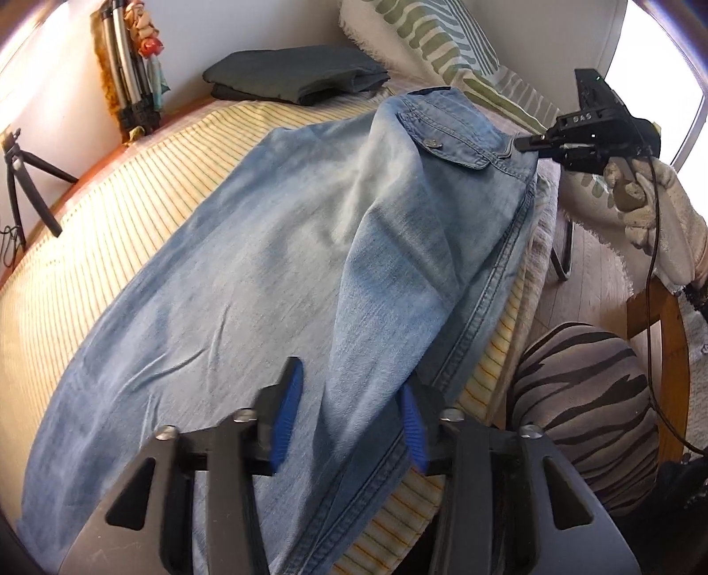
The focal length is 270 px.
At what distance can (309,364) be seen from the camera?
5.76 inches

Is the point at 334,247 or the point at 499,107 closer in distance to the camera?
the point at 334,247

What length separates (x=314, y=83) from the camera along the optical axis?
0.907 feet

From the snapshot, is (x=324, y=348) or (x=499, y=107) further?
(x=499, y=107)

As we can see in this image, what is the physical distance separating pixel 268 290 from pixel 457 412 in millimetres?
131

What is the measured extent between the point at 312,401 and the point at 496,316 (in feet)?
0.407

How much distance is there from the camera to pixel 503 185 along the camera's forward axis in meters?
0.214

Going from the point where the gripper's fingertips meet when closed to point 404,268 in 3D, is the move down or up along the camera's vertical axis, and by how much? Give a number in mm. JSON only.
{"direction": "up", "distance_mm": 47}

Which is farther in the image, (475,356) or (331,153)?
(331,153)

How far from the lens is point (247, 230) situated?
18.7cm

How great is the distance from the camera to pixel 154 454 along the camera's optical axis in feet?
0.175

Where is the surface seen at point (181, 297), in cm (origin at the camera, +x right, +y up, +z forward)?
(-11.4, -0.3, 16.1)

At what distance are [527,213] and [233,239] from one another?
245 millimetres

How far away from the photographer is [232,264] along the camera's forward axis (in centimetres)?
17.4

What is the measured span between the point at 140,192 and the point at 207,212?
4.78 inches

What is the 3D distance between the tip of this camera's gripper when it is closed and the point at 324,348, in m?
0.026

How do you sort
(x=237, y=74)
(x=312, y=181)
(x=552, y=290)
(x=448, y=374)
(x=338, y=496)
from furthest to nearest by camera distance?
(x=552, y=290) > (x=237, y=74) > (x=312, y=181) > (x=448, y=374) > (x=338, y=496)

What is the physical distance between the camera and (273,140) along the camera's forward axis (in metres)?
0.230

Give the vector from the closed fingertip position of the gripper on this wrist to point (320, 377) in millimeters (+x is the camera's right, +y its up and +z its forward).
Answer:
(-16, -11, 12)

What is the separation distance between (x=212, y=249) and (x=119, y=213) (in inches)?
5.97

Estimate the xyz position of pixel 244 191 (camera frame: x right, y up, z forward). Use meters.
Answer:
(-0.088, 0.083, 0.204)

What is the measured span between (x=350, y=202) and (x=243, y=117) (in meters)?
0.232

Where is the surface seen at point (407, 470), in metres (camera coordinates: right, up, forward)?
(0.028, -0.090, 0.116)

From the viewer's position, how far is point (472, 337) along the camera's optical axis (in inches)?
6.00

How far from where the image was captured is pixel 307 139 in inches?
9.19

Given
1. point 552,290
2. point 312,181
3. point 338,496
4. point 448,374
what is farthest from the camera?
point 552,290

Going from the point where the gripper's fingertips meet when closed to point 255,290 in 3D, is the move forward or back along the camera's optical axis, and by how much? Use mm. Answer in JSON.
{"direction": "forward", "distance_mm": 37}
